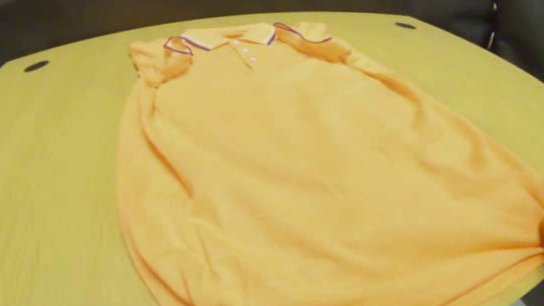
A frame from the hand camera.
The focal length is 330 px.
- distant one of the surface at (x=272, y=291), the surface at (x=221, y=225): the surface at (x=221, y=225)
- the surface at (x=291, y=254) distance from viewpoint: 177 mm
- direct distance the surface at (x=123, y=14)–the surface at (x=272, y=291): 760 mm
- camera depth of the surface at (x=356, y=203): 211 mm
- the surface at (x=94, y=124) observed depth: 304 mm
- Euclidean distance the surface at (x=221, y=225) to the surface at (x=94, y=124): 213 mm
- the surface at (x=409, y=274) depth (from camera): 165 mm
- distance from camera to the surface at (x=123, y=14): 642 mm
